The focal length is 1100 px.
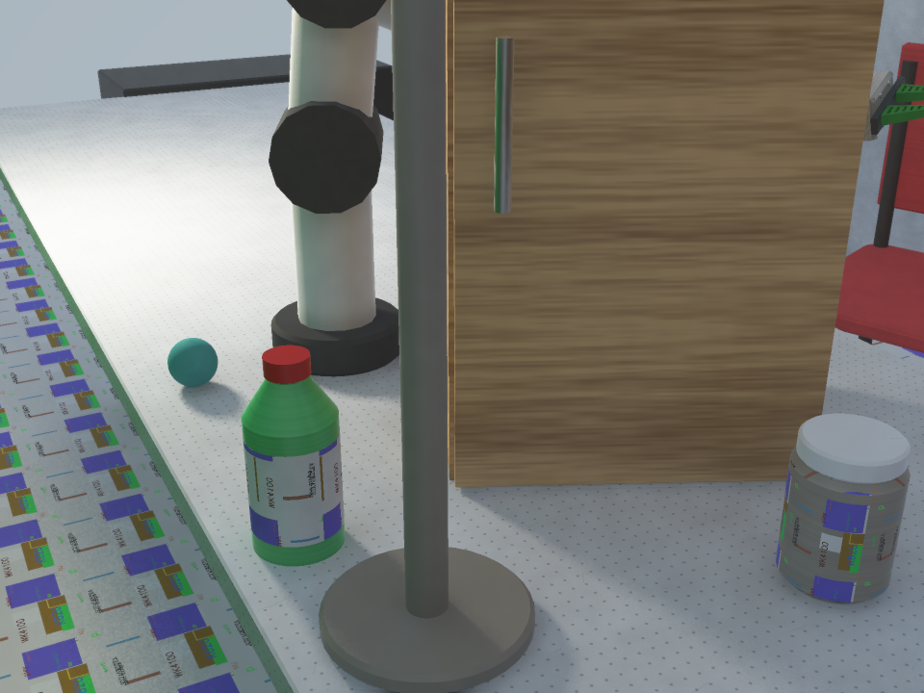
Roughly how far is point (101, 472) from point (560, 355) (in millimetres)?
1739

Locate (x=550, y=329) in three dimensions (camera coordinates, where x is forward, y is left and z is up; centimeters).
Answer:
(75.7, -6.0, 1.2)

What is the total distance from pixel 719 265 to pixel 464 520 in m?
0.248

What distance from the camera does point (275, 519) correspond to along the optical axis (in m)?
0.706

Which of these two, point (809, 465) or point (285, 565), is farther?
point (285, 565)

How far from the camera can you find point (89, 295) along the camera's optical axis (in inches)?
45.81

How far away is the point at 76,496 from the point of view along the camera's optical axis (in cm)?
219.5

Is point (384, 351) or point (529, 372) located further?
point (384, 351)

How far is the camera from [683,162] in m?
0.712

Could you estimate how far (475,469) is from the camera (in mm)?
799

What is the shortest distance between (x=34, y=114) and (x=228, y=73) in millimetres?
431

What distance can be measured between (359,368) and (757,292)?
0.376m

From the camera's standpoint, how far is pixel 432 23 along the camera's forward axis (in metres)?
0.513

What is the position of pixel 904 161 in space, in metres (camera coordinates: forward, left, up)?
(2.102, -0.844, 0.354)

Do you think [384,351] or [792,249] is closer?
[792,249]

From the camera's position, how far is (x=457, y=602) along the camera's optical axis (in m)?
0.663

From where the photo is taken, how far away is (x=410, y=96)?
1.722 ft
